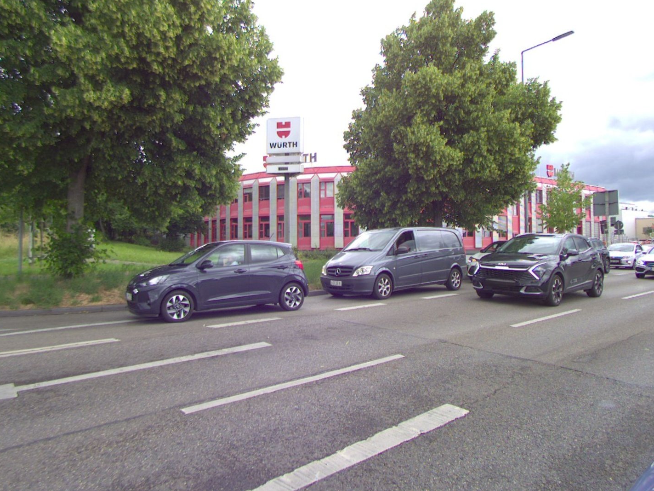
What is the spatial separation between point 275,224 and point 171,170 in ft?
101

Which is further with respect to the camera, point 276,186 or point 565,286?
point 276,186

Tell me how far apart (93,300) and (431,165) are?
11458mm

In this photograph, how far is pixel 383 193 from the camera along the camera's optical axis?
18.5 m

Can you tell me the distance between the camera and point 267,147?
27.1 meters

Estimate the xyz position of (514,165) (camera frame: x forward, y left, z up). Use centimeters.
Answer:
(1756, -711, 291)

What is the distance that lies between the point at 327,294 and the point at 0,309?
7.77 meters

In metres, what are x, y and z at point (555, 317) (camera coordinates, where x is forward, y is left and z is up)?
(8.74, -4.24, -1.27)

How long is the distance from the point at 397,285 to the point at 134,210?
8412 mm

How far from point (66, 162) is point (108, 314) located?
428 cm

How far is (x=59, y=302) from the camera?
9813mm

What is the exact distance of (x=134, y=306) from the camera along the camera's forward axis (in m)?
8.31

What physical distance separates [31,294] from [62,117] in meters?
3.95

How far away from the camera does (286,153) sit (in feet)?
89.9

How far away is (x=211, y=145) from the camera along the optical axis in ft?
38.1

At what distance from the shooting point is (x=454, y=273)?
13.6 meters

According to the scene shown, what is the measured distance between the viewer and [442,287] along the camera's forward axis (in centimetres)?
1406

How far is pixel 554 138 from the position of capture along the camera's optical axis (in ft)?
63.8

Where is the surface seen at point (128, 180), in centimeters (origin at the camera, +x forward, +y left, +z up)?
(1248, 555, 176)

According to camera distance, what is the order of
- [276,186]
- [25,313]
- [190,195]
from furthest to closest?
[276,186] → [190,195] → [25,313]

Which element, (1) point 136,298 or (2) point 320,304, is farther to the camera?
(2) point 320,304

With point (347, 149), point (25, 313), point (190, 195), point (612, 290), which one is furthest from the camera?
point (347, 149)

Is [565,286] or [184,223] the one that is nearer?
[565,286]
